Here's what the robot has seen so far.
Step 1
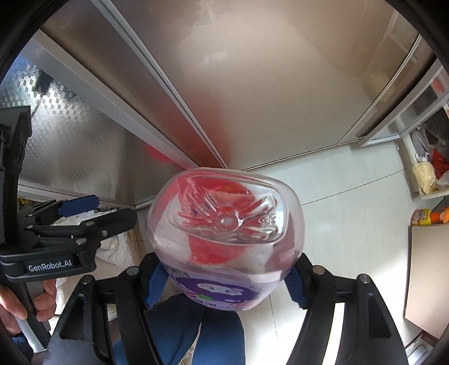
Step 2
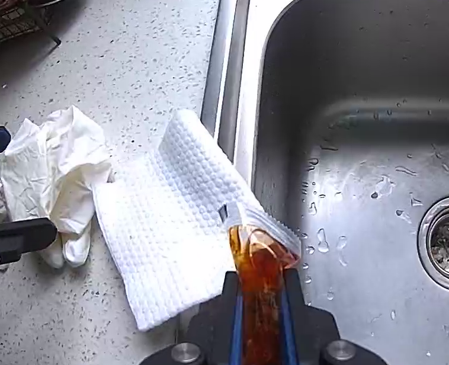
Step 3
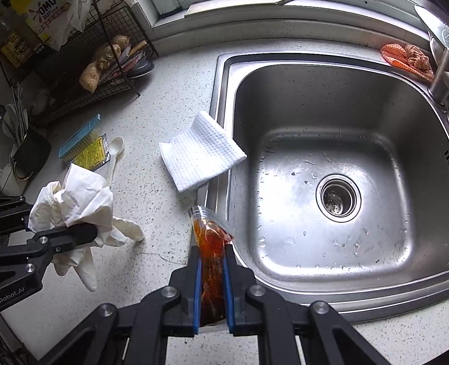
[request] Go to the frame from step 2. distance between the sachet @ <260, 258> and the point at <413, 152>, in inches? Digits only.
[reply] 12.5
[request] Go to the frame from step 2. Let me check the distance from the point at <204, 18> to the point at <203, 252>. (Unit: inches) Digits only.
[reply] 6.6
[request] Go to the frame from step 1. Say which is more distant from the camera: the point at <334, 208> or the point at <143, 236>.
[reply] point at <143, 236>
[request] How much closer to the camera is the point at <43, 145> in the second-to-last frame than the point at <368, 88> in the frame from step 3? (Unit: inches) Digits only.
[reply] 4.6
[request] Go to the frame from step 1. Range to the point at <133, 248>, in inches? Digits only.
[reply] 20.4
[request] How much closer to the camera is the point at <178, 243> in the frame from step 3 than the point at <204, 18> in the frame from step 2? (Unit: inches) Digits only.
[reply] 1.3
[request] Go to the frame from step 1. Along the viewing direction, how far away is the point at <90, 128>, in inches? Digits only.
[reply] 6.0
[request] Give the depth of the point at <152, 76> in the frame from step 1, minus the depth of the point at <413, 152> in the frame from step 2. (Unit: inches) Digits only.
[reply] -9.0
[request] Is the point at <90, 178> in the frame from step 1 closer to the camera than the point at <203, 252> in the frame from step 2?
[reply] no
